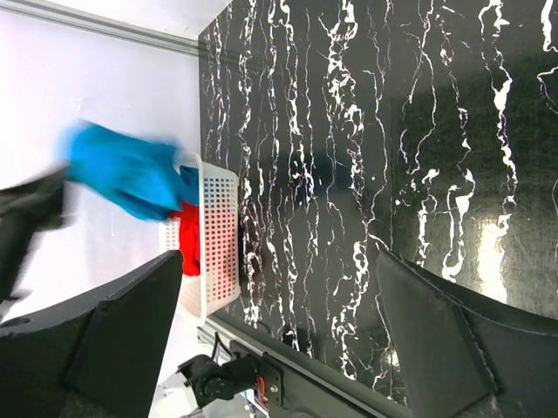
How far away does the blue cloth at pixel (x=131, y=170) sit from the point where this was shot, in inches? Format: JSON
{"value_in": 21.4}

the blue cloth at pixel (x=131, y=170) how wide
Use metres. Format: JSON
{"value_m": 0.114}

